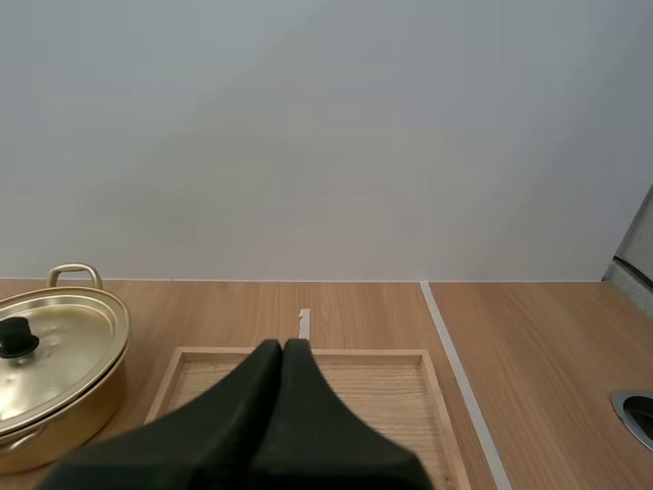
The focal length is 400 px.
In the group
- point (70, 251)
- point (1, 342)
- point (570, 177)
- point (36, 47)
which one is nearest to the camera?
point (1, 342)

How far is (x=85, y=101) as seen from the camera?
1.336 feet

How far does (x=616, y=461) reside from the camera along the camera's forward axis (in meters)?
0.334

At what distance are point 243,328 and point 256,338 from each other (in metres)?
0.025

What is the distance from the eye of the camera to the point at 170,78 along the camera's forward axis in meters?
0.395

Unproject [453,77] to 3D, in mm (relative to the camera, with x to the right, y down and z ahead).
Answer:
(127, -175, 400)

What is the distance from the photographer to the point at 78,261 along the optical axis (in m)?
0.526

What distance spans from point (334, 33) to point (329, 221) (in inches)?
8.29

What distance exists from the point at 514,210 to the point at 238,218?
0.347 metres

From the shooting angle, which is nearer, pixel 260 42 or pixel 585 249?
pixel 260 42

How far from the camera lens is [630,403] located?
382 millimetres

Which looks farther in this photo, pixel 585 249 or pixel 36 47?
pixel 585 249

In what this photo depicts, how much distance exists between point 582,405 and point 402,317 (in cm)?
20.2

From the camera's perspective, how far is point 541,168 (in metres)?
0.462

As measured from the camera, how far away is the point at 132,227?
49.7cm

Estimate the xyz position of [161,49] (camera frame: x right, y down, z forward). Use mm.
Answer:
(-162, -194, 380)

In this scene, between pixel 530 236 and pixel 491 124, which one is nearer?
pixel 491 124

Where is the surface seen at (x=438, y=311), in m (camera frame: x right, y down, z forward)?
(0.139, 0.080, 0.503)

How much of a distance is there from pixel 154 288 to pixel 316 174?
10.63 inches

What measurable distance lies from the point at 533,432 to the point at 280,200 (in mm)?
355

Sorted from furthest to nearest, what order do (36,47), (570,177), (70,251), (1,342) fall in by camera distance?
(70,251)
(570,177)
(36,47)
(1,342)

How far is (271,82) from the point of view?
0.400 meters

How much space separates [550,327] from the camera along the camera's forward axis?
47.9 centimetres
